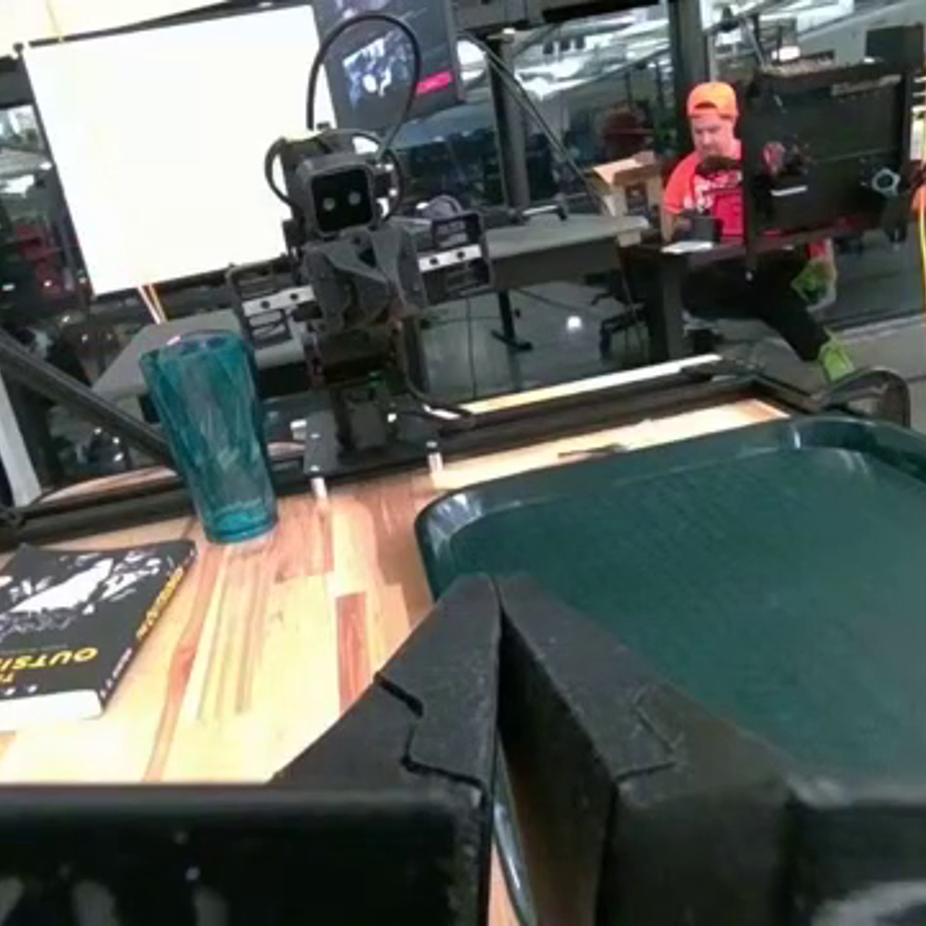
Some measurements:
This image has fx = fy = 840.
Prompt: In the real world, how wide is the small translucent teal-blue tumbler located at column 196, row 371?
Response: Around 2.9 inches, I'd say.

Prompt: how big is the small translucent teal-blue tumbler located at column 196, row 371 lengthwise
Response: Approximately 6.6 inches.

